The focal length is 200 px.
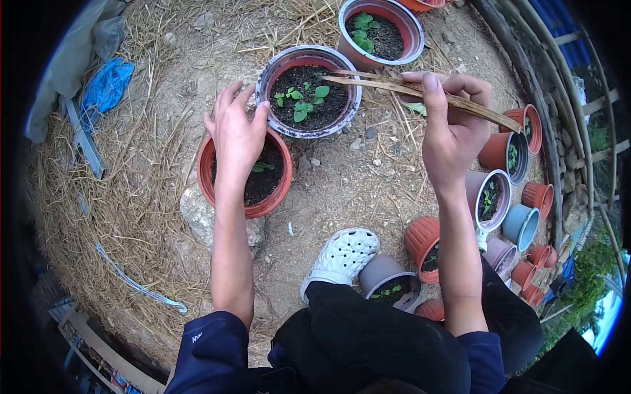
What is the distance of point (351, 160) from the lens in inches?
19.28

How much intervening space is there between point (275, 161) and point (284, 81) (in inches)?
6.18

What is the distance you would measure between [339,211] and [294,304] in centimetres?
34.9

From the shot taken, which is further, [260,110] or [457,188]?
[260,110]

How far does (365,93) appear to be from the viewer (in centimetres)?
43.4

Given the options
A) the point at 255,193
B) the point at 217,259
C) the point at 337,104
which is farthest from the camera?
the point at 255,193

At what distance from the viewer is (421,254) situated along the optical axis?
1.482 feet

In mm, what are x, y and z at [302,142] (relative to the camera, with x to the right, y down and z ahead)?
(-56, -141, 461)

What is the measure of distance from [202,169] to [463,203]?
41.3 cm

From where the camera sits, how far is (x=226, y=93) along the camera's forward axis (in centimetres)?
25.1

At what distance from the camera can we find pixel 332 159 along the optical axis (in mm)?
487

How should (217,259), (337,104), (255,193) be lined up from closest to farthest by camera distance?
(217,259), (337,104), (255,193)

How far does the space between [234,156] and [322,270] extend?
365 mm

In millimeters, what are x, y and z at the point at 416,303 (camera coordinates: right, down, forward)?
(375, 422, 711)

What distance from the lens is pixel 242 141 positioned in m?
0.24

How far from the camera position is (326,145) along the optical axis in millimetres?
471

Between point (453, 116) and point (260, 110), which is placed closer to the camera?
point (453, 116)

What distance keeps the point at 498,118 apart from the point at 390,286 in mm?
496

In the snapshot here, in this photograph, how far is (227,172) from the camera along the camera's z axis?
0.24 m

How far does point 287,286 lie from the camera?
58.1cm

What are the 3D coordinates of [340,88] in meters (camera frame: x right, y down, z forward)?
(0.027, -0.214, 0.340)

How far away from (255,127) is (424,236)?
0.45m

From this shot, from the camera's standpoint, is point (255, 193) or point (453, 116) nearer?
point (453, 116)
